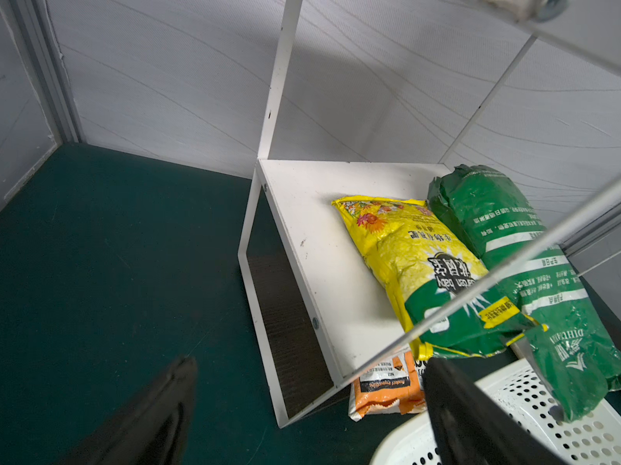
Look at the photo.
Camera-wise, the white shelf near <305, 224> or the point at <103, 109>, which is closer?
Answer:
the white shelf near <305, 224>
The point at <155, 370>: less than 0.49 m from camera? Answer yes or no.
Answer:
yes
What's the z-distance of the point at <345, 268> from the camera? [meters]
Answer:
~0.207 m
What is the distance between the camera and the point at <403, 269>? [meters]
Answer:
~0.178 m
